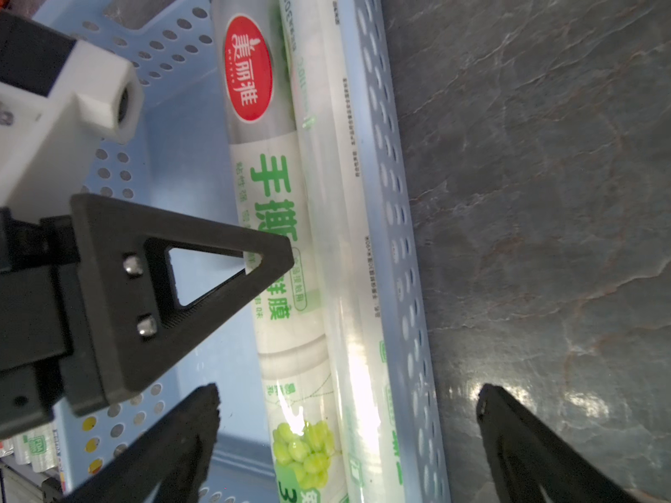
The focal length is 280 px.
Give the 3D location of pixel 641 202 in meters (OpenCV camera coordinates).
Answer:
(0.132, -0.020, 0.117)

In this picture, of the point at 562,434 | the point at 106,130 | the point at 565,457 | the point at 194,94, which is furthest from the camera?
the point at 194,94

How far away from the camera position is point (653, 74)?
0.112 metres

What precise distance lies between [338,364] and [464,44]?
16.5 centimetres

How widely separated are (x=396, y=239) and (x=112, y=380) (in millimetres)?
110

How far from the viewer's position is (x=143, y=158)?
0.857ft

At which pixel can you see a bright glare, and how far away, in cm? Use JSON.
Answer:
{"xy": [586, 405], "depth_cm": 13.1}

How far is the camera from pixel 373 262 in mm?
123

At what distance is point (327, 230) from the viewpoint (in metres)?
0.135

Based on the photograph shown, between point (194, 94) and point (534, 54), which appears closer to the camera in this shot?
point (534, 54)

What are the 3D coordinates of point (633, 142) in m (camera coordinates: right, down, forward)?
(0.128, -0.044, 0.116)

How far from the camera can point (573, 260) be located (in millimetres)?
129

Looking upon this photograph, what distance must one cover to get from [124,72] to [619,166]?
0.210m

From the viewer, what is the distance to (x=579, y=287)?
12.9 centimetres

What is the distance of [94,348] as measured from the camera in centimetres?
8.5

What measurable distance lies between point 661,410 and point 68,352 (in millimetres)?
226

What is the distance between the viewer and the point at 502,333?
14.5 centimetres
